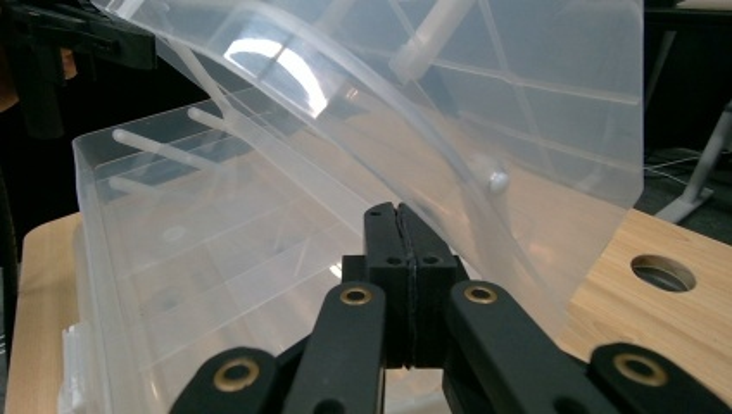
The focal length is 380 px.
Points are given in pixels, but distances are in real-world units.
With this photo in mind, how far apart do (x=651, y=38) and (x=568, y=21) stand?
6.683 feet

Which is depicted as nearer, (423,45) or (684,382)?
(684,382)

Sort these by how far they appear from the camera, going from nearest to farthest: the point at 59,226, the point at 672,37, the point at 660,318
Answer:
the point at 660,318 < the point at 59,226 < the point at 672,37

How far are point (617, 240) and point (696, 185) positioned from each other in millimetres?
1395

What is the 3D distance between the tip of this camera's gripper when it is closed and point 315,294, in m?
0.223

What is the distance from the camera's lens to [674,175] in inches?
63.68

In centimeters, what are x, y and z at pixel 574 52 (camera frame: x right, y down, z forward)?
(7.2, -5.4, 12.9)

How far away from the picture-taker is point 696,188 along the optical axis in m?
1.389

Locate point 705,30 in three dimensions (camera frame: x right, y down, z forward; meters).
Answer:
(0.722, -0.376, 0.794)

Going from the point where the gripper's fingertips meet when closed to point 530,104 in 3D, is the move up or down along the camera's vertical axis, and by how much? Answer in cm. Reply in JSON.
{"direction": "up", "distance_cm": 4.1}

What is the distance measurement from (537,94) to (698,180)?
1.716m

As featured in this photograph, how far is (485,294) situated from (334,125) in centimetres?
4.9

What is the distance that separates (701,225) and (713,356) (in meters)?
1.427

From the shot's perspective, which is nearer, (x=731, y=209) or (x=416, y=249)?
(x=416, y=249)

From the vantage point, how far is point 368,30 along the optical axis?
0.090 metres

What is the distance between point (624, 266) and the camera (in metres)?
0.359

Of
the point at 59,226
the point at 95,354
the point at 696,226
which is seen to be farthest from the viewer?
the point at 696,226

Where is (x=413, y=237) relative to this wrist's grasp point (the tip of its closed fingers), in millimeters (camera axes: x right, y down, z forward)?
(3, 1, -20)

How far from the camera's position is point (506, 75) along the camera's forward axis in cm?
11.6

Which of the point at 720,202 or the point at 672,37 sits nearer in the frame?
the point at 720,202

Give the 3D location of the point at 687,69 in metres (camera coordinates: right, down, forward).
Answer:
(1.372, -0.584, 1.586)

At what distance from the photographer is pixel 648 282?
350 mm

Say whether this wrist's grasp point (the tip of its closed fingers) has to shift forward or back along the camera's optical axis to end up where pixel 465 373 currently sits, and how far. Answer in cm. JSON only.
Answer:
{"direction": "back", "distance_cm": 4.2}

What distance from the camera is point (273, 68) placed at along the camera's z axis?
86mm

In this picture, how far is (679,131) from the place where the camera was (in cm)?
172.4

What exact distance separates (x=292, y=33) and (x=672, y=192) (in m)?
1.922

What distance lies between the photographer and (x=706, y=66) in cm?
153.7
